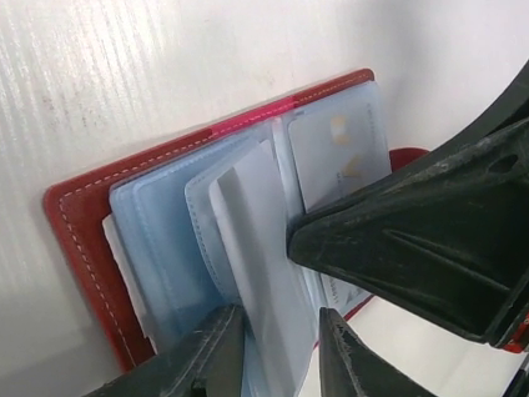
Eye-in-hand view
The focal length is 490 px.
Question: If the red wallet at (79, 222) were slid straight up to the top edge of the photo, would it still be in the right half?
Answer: no

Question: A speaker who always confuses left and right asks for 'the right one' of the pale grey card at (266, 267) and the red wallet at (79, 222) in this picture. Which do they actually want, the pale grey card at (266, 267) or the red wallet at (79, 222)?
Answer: the red wallet

